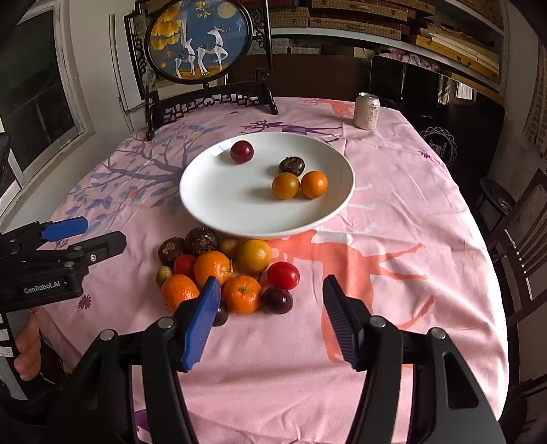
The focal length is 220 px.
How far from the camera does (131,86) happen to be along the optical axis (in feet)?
3.507

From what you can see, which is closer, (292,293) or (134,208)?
(292,293)

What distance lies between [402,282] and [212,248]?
0.711 ft

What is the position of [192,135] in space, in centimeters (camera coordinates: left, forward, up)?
(20.5, 49.5, 22.1)

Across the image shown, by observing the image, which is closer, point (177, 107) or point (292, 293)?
point (292, 293)

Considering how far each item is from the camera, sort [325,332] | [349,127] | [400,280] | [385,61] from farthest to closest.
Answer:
[385,61] → [349,127] → [400,280] → [325,332]

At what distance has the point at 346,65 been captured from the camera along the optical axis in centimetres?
91.9

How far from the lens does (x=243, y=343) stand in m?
0.180

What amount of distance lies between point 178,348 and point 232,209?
9.47 inches

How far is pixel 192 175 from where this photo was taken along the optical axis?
1.054 ft

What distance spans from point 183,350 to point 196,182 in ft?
0.969

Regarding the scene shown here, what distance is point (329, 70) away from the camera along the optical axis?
96.6 centimetres

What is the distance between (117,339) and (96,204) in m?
0.419

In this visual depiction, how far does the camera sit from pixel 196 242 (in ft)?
0.733

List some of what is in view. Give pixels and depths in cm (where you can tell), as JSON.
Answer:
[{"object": "wooden chair", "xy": [524, 234]}, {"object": "dark brown fruit", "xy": [291, 164], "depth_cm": 32.2}, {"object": "framed deer screen", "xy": [200, 40]}, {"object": "dark red plum", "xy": [241, 151], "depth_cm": 35.1}, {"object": "white plate", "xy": [219, 203], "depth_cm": 30.4}, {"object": "drink can", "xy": [367, 111], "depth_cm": 45.2}]

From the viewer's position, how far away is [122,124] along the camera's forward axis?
116.0cm

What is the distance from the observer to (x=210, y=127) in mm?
516

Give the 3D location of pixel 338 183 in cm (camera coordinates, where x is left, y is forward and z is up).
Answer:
(-9.4, 30.4, 5.6)
